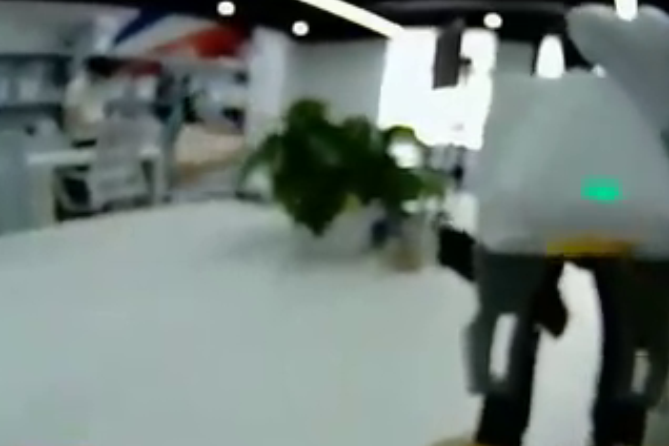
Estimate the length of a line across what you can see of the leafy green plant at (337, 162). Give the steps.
Physical size ≈ 29.2 cm
Opposite edges: (283, 117), (399, 215)
Size in pixels = √((399 − 283)² + (215 − 117)²) = 152 px
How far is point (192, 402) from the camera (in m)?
0.402
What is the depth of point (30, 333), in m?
0.470
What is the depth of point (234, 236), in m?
0.984
